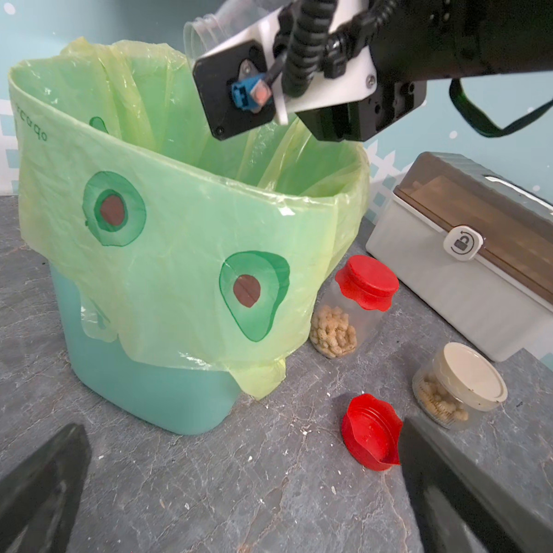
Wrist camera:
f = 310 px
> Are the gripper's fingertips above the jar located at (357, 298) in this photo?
No
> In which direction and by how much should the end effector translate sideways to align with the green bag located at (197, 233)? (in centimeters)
Left by 2 centimeters
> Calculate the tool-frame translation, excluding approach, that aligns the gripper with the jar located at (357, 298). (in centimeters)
Right by 14 centimeters, down by 11 centimeters
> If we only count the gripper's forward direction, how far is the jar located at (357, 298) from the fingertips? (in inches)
10 inches
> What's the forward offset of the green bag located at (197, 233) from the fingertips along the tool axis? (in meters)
0.07 meters
